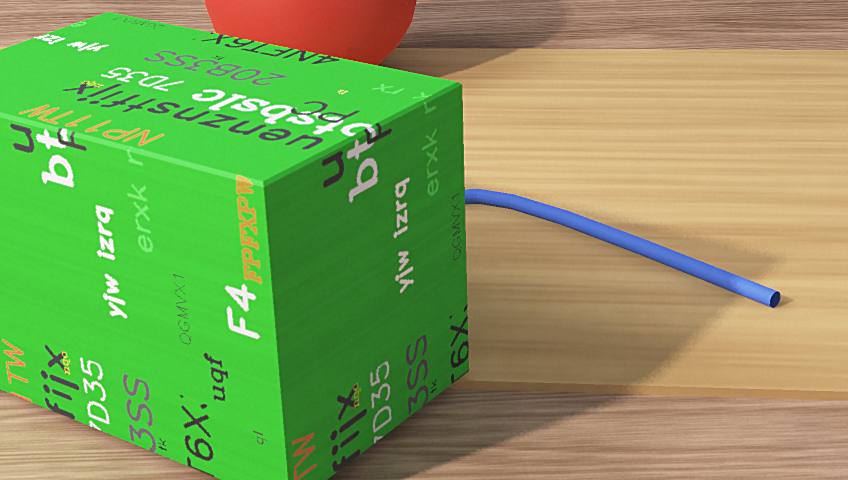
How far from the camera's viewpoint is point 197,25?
0.677 m

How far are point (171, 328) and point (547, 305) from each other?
0.122 metres

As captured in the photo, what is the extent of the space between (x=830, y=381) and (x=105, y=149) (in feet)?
0.604

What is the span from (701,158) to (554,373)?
15.2 centimetres

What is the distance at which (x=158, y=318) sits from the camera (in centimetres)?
33.8

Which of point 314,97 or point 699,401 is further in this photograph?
point 699,401

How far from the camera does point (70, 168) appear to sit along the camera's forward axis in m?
0.337

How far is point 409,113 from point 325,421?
0.232 ft

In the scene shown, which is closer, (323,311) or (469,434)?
(323,311)

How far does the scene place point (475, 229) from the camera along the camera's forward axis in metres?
0.466

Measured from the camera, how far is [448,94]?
0.351 meters

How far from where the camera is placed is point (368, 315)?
1.129 feet

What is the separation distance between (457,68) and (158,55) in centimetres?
23.9

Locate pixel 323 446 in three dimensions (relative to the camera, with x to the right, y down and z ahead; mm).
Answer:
(-22, 46, 341)

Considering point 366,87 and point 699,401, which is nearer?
point 366,87

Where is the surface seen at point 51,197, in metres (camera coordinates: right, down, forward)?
(-0.084, -0.010, 0.345)

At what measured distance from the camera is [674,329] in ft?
1.329

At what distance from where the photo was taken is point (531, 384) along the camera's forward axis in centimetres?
38.3

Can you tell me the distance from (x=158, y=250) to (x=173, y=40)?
81mm

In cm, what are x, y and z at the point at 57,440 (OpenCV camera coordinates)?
(-8.8, 4.8, 37.0)

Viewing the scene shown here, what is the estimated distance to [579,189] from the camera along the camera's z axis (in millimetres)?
491

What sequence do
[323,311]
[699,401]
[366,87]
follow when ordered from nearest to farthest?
[323,311], [366,87], [699,401]

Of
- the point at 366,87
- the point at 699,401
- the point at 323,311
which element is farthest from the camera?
the point at 699,401
